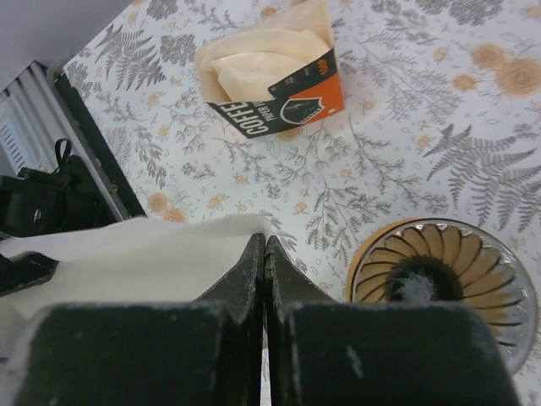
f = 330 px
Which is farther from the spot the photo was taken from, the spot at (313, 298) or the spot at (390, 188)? the spot at (390, 188)
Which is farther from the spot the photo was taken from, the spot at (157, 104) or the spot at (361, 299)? the spot at (157, 104)
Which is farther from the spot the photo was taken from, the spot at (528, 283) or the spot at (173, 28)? the spot at (173, 28)
